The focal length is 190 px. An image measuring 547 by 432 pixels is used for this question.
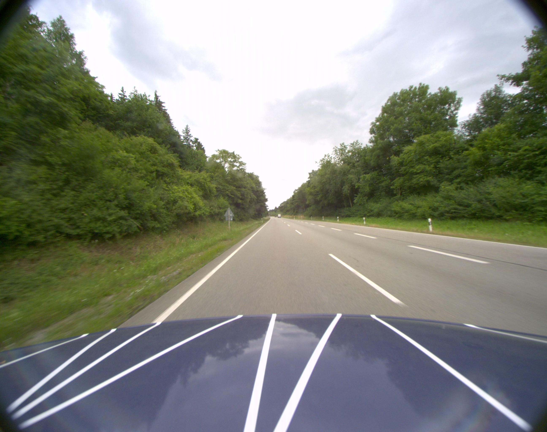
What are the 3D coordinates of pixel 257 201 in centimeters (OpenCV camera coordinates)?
(-561, -545, 6151)

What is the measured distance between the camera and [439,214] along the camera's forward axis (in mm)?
17497

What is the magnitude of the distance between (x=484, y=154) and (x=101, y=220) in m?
27.4

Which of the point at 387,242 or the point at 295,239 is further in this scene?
the point at 295,239

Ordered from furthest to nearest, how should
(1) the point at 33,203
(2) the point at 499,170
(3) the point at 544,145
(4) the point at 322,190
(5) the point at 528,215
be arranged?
(4) the point at 322,190 > (2) the point at 499,170 > (3) the point at 544,145 > (5) the point at 528,215 > (1) the point at 33,203

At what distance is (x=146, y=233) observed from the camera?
10.7 meters

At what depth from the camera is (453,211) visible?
16.5 meters

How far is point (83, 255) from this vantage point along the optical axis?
650 cm

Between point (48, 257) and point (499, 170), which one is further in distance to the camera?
point (499, 170)

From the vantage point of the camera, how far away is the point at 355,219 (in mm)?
34903

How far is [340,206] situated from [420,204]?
28643 millimetres

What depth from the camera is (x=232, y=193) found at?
103 feet

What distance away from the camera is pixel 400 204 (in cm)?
2393

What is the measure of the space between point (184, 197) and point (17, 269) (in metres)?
8.83

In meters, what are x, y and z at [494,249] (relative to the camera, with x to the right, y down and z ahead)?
(9.17, 1.29, 8.00)

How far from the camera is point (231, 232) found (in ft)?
51.4

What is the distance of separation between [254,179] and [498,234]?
58.3 m

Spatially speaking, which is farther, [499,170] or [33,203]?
[499,170]

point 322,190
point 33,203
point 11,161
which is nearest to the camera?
point 33,203

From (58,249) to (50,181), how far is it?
7.57 ft

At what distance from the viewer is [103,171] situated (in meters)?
8.55

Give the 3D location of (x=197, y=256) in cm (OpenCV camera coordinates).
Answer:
(-348, 174, 868)

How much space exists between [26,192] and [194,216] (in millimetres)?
9825
